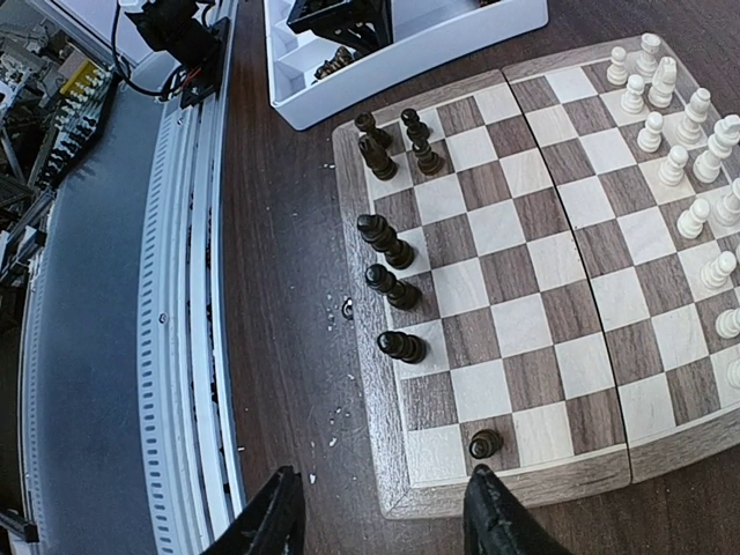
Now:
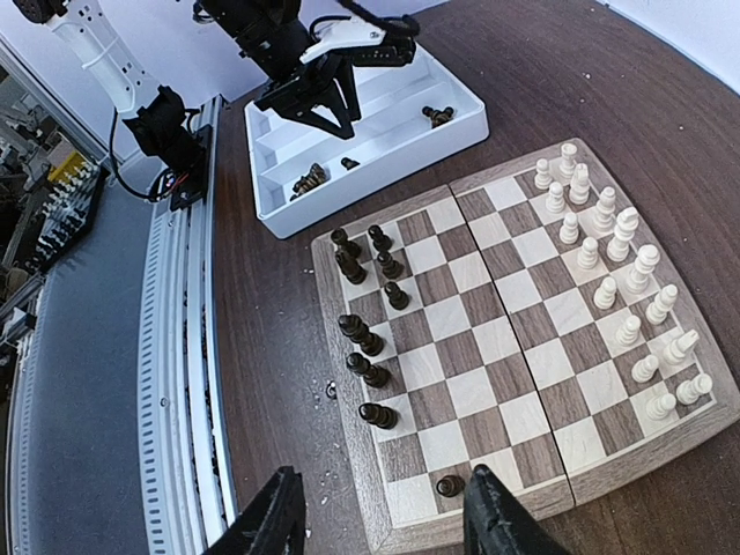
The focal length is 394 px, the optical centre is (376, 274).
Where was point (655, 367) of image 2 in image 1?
out of view
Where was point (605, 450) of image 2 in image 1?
[675, 418]
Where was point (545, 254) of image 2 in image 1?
[619, 161]
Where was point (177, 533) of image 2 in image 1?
[173, 466]
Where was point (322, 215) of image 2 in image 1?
[347, 103]
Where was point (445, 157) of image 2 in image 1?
[495, 43]
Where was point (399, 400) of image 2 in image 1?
[430, 328]
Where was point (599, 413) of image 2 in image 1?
[674, 370]
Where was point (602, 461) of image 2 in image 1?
[670, 432]
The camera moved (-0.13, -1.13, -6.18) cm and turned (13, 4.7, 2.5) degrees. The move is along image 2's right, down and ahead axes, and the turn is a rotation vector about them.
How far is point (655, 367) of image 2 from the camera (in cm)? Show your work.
Match in image 1: out of view, so can't triangulate
Depth by eye ≈ 19.9 cm
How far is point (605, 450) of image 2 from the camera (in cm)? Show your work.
Match in image 1: (675, 418)
Lens distortion: too large to triangulate
Depth by eye ≈ 20.9 cm
